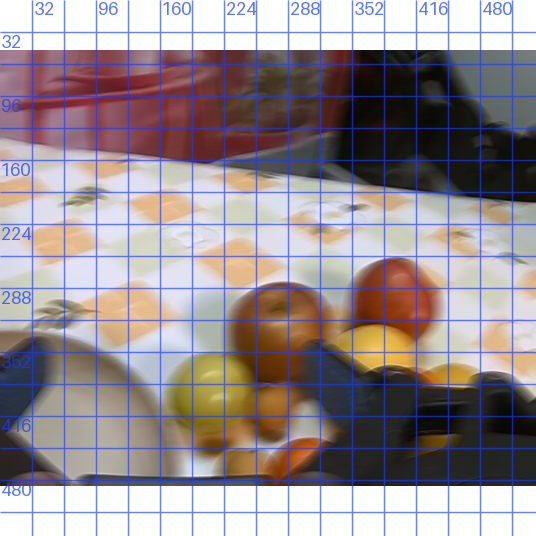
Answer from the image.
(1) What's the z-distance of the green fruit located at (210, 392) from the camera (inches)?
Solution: 9.8
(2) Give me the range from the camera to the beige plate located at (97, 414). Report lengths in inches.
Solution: 10.1
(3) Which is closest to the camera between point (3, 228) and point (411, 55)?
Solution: point (3, 228)
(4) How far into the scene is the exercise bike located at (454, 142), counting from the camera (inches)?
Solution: 49.8
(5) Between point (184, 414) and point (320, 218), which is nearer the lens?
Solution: point (184, 414)
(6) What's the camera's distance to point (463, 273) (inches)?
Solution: 17.3
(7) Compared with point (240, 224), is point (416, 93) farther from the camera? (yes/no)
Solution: yes
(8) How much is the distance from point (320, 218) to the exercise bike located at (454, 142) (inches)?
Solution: 38.6
